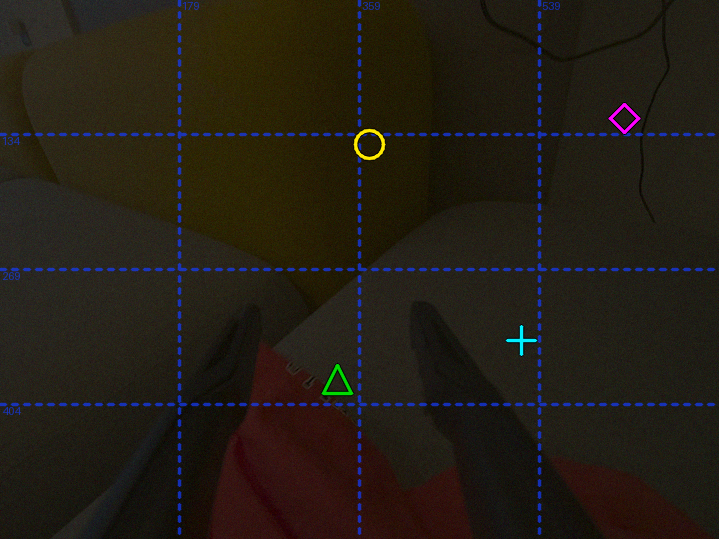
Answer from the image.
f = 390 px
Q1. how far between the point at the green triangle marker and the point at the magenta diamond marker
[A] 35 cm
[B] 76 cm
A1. [B] 76 cm

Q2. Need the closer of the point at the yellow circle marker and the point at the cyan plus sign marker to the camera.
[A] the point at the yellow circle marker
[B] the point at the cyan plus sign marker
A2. [B] the point at the cyan plus sign marker

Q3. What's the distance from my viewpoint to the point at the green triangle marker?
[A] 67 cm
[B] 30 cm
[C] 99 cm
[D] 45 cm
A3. [B] 30 cm

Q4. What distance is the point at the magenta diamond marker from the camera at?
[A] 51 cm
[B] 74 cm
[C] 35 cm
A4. [B] 74 cm

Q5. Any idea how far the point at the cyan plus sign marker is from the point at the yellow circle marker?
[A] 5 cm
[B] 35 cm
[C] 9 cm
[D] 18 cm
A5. [B] 35 cm

